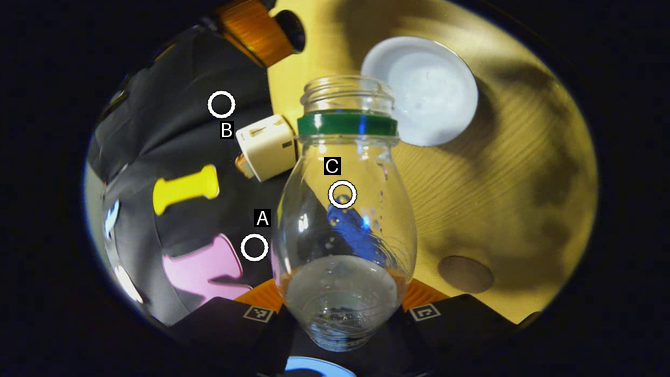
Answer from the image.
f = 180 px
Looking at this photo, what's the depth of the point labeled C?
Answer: 7.0 cm
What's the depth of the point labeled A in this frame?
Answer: 43.2 cm
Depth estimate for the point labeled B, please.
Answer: 41.2 cm
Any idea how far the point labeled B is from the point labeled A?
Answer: 52.3 cm
